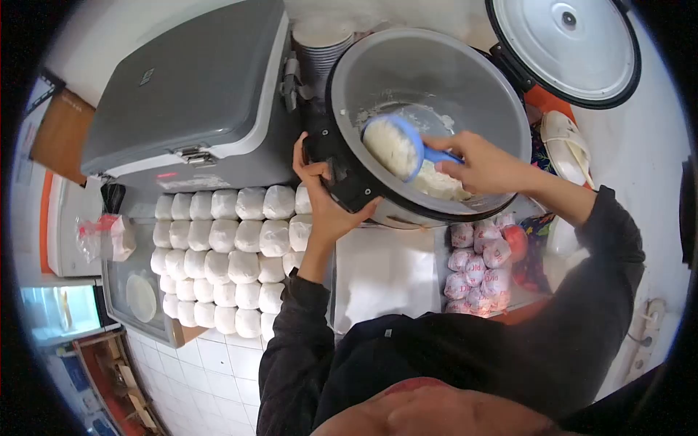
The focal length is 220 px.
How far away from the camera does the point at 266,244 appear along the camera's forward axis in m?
0.47

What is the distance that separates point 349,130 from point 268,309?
0.47m

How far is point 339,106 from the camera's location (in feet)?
0.93

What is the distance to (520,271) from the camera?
1.699 ft

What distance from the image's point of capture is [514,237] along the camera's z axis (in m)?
0.48

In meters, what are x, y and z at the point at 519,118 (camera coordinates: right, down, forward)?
(0.313, -0.178, 0.312)

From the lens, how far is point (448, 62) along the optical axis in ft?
1.25

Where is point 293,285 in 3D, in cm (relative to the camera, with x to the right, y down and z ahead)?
(-10.1, 12.2, 34.9)

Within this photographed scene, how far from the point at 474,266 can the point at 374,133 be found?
43.4 centimetres

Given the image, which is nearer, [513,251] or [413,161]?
[413,161]

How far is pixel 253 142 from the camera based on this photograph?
0.26 m

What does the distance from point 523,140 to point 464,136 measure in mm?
201

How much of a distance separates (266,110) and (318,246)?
21.3 centimetres

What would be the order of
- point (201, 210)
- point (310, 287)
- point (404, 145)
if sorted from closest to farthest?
point (404, 145) < point (310, 287) < point (201, 210)

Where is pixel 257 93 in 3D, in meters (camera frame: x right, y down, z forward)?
(-0.121, -0.148, 0.232)

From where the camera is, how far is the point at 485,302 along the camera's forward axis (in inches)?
18.82

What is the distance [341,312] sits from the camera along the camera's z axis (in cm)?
53.8

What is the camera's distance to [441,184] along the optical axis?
0.43m

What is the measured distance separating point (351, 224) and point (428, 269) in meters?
0.33

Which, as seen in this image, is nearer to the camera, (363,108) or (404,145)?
(404,145)

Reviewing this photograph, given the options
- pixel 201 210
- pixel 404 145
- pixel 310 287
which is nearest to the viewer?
pixel 404 145

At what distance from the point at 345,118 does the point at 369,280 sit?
407 millimetres
